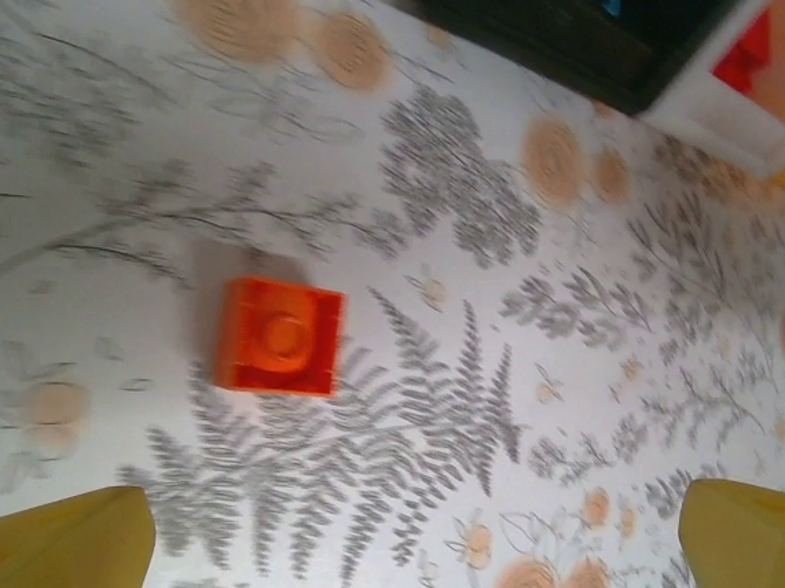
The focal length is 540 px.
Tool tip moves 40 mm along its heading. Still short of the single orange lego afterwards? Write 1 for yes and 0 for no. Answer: 1
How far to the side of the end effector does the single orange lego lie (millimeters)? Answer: left by 38
